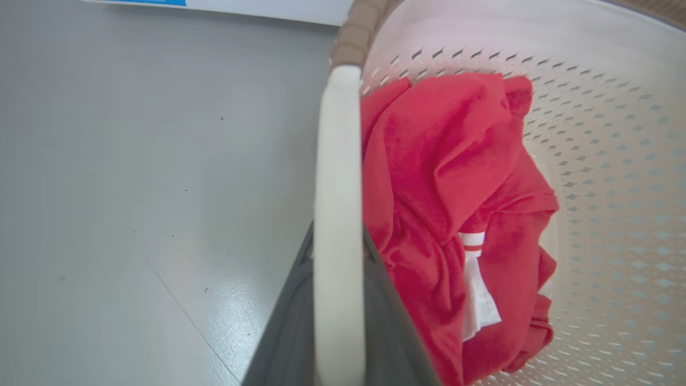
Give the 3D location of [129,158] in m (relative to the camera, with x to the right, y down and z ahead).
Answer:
(-0.154, -0.021, 0.193)

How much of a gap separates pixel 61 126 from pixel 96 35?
7.5 centimetres

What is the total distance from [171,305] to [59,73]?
0.190 m

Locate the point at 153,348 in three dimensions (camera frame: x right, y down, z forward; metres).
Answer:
(-0.132, 0.115, 0.185)

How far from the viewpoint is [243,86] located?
21.5 cm

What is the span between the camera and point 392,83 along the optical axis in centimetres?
14.5

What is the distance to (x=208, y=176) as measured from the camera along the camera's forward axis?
0.204m

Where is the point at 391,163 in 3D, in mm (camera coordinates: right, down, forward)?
(29, -13, 145)

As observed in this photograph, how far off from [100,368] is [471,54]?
31.9 centimetres

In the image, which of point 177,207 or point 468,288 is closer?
point 468,288

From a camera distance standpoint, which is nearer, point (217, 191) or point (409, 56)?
point (409, 56)

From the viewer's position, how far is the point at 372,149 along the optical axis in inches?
5.15

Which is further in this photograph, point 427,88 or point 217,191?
point 217,191

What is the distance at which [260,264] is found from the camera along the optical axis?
0.207m

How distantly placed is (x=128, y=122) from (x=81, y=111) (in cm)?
3.3

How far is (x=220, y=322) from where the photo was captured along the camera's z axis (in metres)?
0.198

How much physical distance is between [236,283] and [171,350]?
0.204 feet

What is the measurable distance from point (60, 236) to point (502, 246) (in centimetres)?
29.7

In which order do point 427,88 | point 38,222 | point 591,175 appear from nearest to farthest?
point 427,88 → point 38,222 → point 591,175

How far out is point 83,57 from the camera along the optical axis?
191 mm

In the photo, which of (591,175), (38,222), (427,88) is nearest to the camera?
(427,88)

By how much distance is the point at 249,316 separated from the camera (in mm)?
202

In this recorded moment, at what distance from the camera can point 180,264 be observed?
0.641 feet
